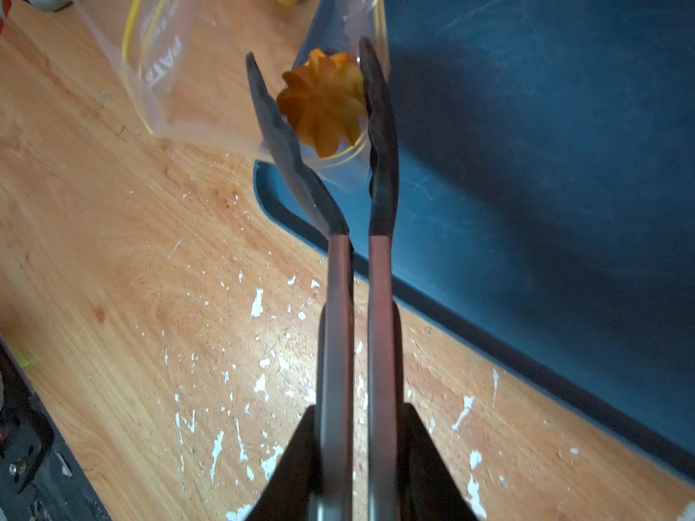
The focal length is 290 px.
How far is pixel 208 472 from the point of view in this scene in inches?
9.10

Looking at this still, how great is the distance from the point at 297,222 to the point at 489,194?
0.12 metres

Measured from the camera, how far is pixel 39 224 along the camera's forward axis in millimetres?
323

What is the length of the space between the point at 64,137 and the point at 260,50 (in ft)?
0.81

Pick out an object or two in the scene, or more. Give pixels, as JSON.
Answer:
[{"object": "flower-shaped cookie", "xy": [323, 104]}]

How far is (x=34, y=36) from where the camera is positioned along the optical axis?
0.34m

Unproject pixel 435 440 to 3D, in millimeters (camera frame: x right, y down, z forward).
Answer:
(52, 99, 172)

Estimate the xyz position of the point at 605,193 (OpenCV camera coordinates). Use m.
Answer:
(0.130, -0.031, 0.140)

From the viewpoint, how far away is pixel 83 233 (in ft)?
0.97

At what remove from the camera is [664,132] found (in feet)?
0.43

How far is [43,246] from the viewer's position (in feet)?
1.04

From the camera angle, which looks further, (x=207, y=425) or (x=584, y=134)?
(x=207, y=425)

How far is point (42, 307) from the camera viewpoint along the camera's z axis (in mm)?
315

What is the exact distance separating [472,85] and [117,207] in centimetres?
31.3

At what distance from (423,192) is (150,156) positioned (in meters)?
0.25

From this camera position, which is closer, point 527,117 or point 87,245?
point 527,117

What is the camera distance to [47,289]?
0.31 m

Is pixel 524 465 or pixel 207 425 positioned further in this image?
pixel 207 425
